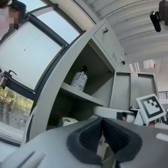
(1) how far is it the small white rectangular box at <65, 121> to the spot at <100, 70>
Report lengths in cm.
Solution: Approximately 35 cm
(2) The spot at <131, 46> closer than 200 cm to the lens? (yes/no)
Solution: Yes
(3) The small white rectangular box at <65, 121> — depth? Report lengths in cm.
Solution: Approximately 23 cm
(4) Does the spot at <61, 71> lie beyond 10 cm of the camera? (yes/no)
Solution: Yes
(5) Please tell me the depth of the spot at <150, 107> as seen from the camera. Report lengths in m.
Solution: Approximately 0.08 m
